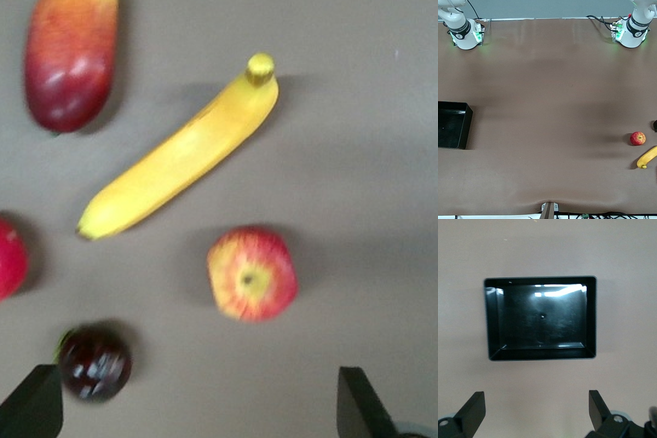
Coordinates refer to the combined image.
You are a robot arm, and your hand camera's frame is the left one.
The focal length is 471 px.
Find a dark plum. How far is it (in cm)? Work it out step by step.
Position in the image: (93, 363)
Edge pixels: (58, 363), (131, 363)
Span in pixels = 131 - 58 = 73 px
Real span ≈ 5.6 cm
Distance from the camera = focal length × real span / span in pixels = 471 × 5.6 / 73 = 36.1 cm
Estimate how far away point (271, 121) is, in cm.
38.7
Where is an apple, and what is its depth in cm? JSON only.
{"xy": [252, 273], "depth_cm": 34.0}
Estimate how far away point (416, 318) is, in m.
0.406
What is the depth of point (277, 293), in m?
0.342
